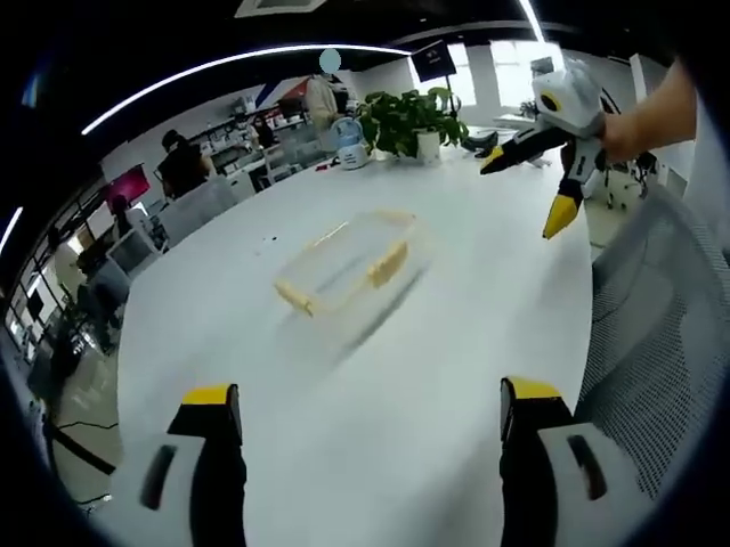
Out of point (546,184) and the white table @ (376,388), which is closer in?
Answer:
The white table @ (376,388)
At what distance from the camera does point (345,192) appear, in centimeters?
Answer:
66.9 cm
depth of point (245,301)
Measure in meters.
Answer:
0.357 m
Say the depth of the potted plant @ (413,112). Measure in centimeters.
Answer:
63.4 cm
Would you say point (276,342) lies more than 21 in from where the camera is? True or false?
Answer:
False
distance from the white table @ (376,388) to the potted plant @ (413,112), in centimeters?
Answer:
76.1 cm
